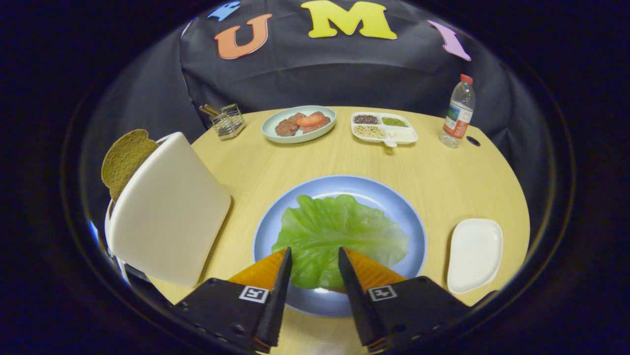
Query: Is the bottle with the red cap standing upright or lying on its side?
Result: Standing upright
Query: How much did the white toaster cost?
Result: The photo can't tell us the toaster's price.
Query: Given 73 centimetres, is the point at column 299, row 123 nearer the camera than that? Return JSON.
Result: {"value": true}
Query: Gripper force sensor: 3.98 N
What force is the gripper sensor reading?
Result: 3.98 N
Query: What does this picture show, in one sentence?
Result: A robot gripper reaches toward a lettuce leaf on a blue plate, on a wooden table that also holds a toaster with bread, a plate of food, a divided tray, a bottle and a small white dish.
